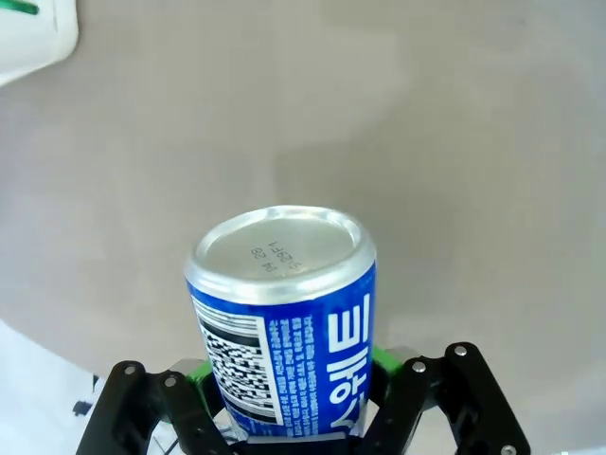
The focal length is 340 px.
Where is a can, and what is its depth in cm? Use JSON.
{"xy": [280, 277], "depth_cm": 7.5}
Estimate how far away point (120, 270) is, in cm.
22.6
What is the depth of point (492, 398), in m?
0.081
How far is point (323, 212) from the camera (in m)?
0.100
